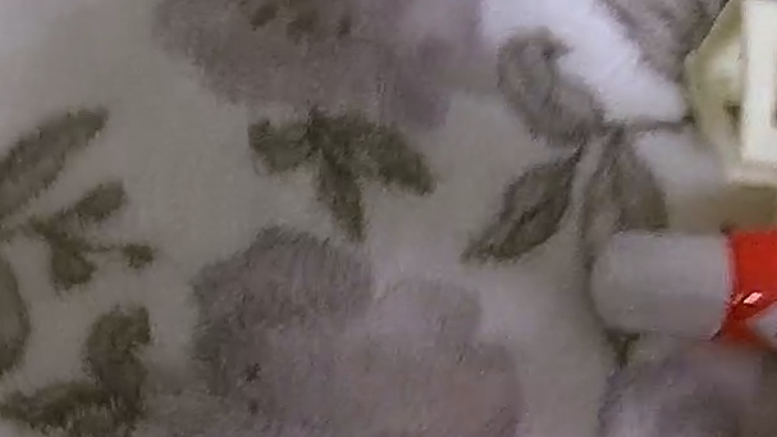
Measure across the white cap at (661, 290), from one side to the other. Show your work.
True span ≈ 1.9 cm
Edge pixels: (659, 334), (664, 233)
Span in pixels = √((664 − 659)² + (334 − 233)²) = 101 px
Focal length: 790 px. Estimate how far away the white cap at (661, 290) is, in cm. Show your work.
Depth = focal length × true span ÷ span in pixels = 790 × 1.9 ÷ 101 = 14.9 cm
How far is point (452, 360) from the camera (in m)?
0.15
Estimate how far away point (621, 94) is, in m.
0.16
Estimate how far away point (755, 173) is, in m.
0.14
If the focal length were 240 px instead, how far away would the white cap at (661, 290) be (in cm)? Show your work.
Depth = focal length × true span ÷ span in pixels = 240 × 1.9 ÷ 101 = 4.5 cm
